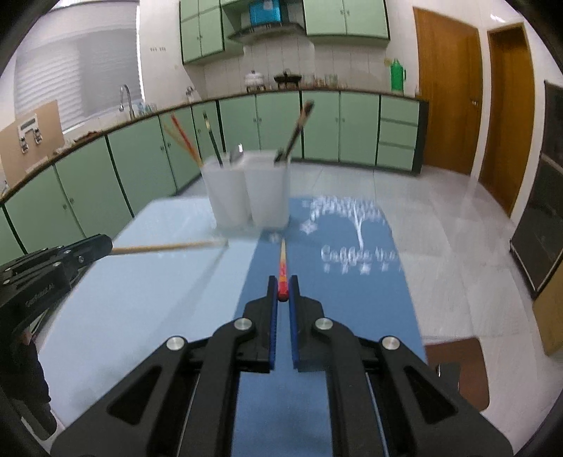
**Question:** How far off is the point at (x=334, y=132) from the point at (x=304, y=248) in cm?
**Answer:** Somewhere around 182.0 cm.

**Question:** Need depth of the point at (x=185, y=274) from the camera. Give it in cm.
**Answer:** 30.3 cm.

**Question:** The point at (x=420, y=162) and the point at (x=130, y=113): distance in cm?
**Answer:** Just about 275.3 cm.

**Question:** Looking at this photo, what's the depth of the point at (x=420, y=162) in cm?
**Answer:** Looks like 167.0 cm.

**Question:** Is the camera closer to the point at (x=304, y=248) than to the point at (x=130, y=113)? Reply YES or NO.
**Answer:** YES

**Question:** What depth does the camera see the point at (x=300, y=212) at in cm?
**Answer:** 41.6 cm from the camera.

**Question:** Could you figure out which of the point at (x=334, y=132) and the point at (x=158, y=278) is farther away?
**Answer:** The point at (x=334, y=132), I'd say.

